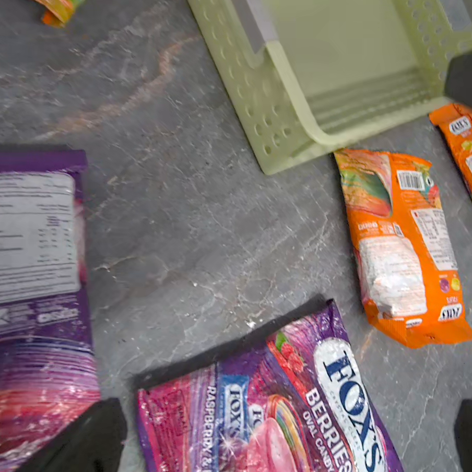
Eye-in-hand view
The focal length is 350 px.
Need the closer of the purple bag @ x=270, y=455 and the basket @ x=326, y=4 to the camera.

the purple bag

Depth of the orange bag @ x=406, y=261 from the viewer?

299 millimetres

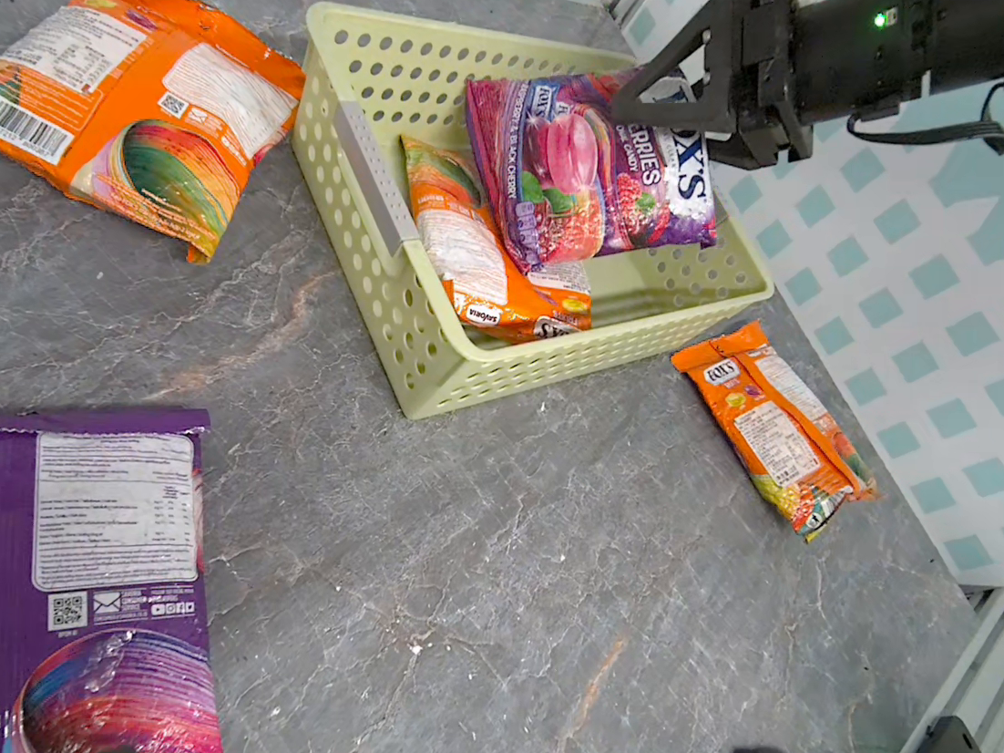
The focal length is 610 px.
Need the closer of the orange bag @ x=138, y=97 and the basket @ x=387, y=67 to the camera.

the orange bag

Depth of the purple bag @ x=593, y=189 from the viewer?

378 millimetres

